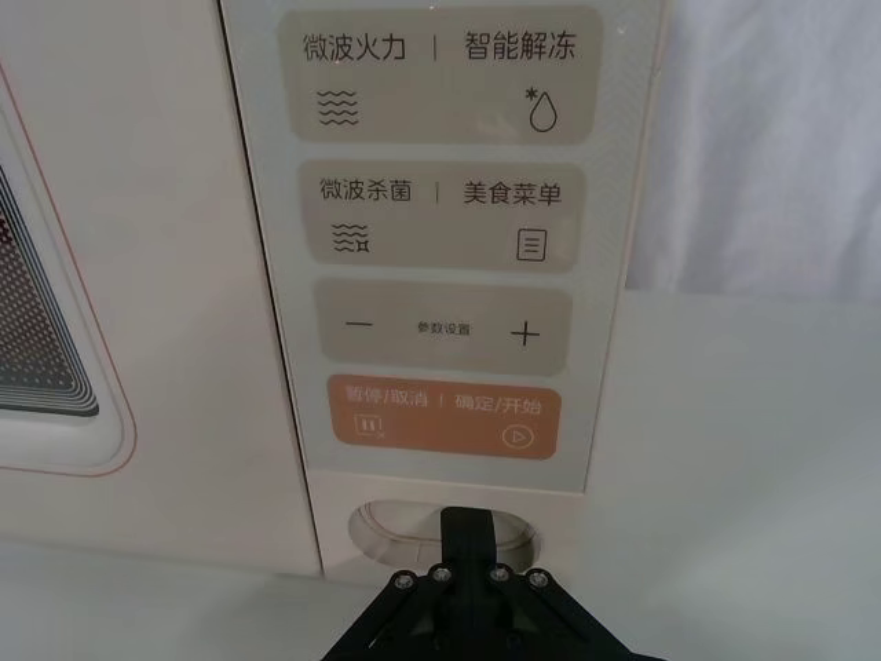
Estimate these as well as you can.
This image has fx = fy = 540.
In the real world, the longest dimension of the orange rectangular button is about 5.9 cm.
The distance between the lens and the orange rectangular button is 13.9 cm.
